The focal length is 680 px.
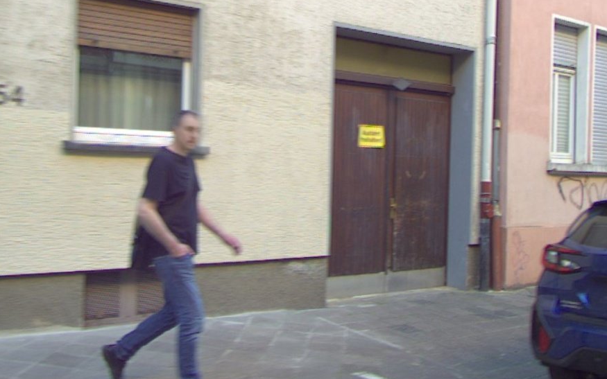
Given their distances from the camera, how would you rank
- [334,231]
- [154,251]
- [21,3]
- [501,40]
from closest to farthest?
1. [154,251]
2. [21,3]
3. [334,231]
4. [501,40]

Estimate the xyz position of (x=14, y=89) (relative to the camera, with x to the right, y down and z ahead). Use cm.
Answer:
(-232, -77, 525)

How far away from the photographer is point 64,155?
5.56m

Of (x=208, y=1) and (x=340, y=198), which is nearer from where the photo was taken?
(x=208, y=1)

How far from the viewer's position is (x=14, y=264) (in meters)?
5.36

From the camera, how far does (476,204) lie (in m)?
9.07

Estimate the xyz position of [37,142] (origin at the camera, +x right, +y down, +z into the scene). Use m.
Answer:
(-2.19, -0.37, 5.40)

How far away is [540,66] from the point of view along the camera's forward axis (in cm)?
959

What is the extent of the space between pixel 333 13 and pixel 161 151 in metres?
3.77

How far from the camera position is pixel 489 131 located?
9.13 metres

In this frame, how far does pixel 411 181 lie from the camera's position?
8838 mm

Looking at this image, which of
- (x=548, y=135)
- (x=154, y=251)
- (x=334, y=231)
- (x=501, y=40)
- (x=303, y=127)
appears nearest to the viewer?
(x=154, y=251)

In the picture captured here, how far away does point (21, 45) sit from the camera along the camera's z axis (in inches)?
207

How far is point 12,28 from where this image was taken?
5166 mm

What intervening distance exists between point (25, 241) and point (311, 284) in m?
3.18

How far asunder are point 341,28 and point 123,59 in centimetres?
275

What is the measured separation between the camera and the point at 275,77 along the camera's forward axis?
6925mm

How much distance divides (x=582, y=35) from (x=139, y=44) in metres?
6.84

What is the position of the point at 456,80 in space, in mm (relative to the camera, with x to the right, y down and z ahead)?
(1947, -1364, 9098)

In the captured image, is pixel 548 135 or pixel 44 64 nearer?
pixel 44 64

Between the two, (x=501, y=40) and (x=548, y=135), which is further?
(x=548, y=135)

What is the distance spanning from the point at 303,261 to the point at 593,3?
20.2 ft

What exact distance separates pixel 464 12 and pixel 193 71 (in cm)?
403
